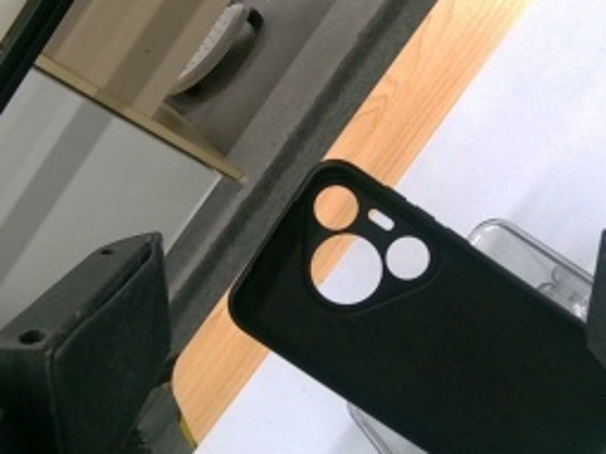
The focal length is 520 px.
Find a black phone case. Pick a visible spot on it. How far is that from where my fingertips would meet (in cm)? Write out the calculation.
Where the fingertips would meet: pixel (368, 262), depth ≈ 11.4 cm
Black phone case: pixel (455, 355), depth ≈ 20.8 cm
Forward = object depth - fingertip depth = 20.8 - 11.4 = 9.4 cm
Right of the fingertips ≈ 4.3 cm
Down from the fingertips ≈ 4.4 cm
Straight-line distance = √(forward² + right² + down²) = √(9.4² + 4.3² + 4.4²) = 11.2 cm
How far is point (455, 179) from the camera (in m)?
0.312
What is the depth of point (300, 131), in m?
1.423
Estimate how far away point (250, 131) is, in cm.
157.2
